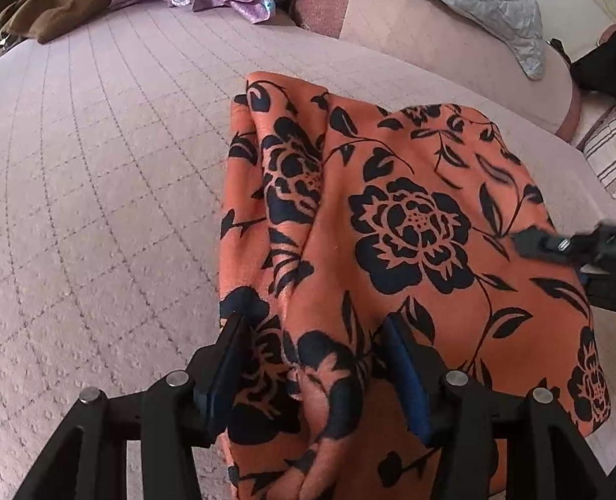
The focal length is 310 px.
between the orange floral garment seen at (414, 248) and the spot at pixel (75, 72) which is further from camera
The spot at pixel (75, 72)
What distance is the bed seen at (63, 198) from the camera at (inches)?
~6.1 inches
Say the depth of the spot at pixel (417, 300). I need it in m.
~0.126 metres
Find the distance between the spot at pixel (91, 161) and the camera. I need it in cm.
~17.7 centimetres
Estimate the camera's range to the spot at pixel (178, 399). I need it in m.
~0.068 metres
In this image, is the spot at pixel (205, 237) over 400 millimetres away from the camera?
No
